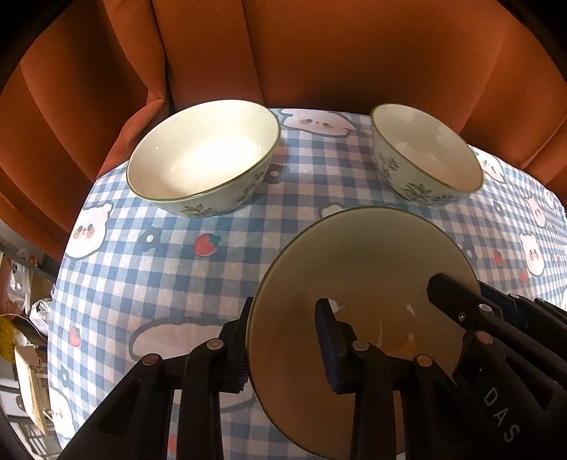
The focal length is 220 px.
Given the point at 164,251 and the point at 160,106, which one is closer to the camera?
the point at 164,251

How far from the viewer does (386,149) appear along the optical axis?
0.490 ft

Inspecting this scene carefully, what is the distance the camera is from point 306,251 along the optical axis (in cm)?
10.5

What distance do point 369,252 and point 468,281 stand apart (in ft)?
0.215

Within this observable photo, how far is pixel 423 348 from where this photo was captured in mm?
106

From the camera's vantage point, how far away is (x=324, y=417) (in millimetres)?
84

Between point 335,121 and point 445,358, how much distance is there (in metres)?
0.296

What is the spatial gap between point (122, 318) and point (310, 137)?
0.947ft

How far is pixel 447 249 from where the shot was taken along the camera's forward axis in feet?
0.325

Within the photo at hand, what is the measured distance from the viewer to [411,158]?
19.8 centimetres

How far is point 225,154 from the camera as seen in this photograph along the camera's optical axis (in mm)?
194

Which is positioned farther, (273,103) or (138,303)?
(273,103)

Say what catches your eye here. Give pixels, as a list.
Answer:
- orange curtain [319,52]

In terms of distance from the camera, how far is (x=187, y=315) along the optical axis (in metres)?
0.159

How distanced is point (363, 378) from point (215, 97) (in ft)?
1.119

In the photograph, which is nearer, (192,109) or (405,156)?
(192,109)

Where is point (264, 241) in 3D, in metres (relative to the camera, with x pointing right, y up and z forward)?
(-0.018, 0.005, 0.186)

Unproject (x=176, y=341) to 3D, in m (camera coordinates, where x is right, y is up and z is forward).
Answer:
(-0.088, -0.076, 0.149)
